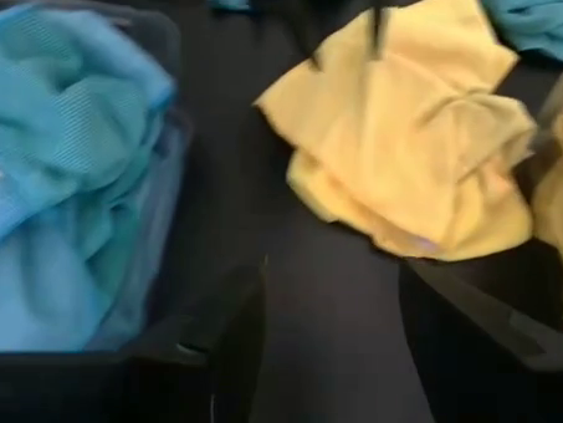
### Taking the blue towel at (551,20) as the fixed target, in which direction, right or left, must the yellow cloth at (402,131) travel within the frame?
Right.

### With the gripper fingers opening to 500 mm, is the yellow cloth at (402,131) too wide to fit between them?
No.

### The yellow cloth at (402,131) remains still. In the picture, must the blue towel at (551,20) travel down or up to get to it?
Down.

